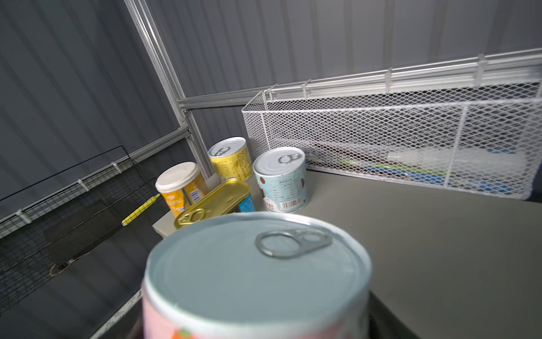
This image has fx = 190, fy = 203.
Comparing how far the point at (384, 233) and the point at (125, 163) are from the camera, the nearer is the point at (384, 233).
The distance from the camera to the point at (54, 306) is 535 mm.
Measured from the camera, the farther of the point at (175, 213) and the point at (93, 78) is the point at (93, 78).
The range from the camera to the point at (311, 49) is 362 mm.
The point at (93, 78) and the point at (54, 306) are 612 mm apart.
